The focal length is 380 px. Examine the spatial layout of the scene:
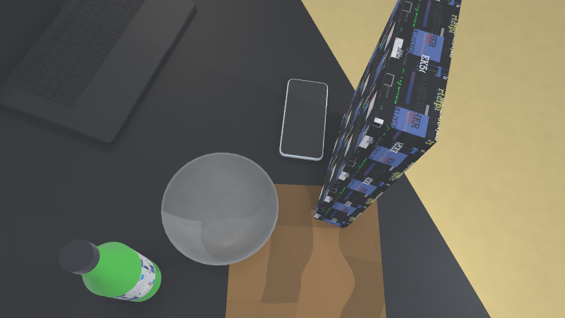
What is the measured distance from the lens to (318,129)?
0.679 metres

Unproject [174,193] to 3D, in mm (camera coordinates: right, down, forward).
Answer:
(-163, 53, 580)

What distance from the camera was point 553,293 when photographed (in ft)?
4.474

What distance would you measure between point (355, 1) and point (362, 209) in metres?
1.555

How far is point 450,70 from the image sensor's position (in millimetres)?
1711

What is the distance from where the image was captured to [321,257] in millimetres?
601

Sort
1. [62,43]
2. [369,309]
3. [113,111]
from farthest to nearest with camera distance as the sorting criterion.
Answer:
[62,43] > [113,111] > [369,309]

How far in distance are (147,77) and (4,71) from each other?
233 mm

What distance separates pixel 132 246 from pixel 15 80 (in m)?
0.364

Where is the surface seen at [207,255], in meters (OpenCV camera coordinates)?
(-0.108, 0.140, 0.558)

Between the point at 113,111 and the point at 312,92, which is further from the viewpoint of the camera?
the point at 312,92

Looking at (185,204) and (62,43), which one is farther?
(62,43)

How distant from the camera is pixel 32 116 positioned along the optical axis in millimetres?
650

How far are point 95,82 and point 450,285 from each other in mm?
680

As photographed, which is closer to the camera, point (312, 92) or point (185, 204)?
point (185, 204)

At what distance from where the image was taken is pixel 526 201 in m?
1.494

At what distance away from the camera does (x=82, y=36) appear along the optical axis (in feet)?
2.323

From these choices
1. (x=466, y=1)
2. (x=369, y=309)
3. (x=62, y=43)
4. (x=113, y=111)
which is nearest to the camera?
(x=369, y=309)

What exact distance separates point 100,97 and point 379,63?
0.484 m

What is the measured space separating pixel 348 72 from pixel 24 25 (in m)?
1.245

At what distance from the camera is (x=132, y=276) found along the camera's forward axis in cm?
43.6

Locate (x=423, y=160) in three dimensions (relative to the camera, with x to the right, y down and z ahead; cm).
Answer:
(56.0, 0.6, 152.6)

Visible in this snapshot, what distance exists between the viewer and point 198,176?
23.85 inches
